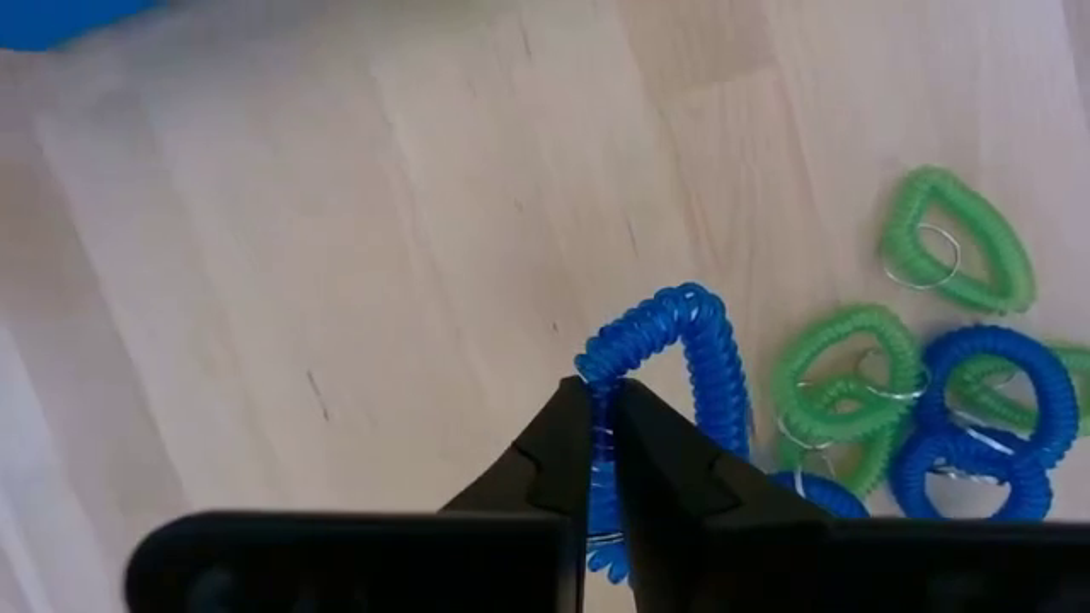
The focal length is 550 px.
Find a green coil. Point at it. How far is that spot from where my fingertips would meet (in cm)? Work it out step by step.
Where the fingertips would meet: at (601, 408), depth: about 11.0 cm
Green coil: at (1000, 295), depth: about 19.2 cm
Ahead = object depth - fingertip depth = 19.2 - 11.0 = 8.2 cm
Right of the fingertips: about 14.8 cm
Down from the fingertips: about -2.5 cm
Total distance = sqrt(ahead^2 + right^2 + down^2) = sqrt(8.2^2 + 14.8^2 + (-2.5)^2) = 17.1 cm
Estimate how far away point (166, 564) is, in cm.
3.6
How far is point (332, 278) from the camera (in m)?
0.22
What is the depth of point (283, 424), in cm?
22.8
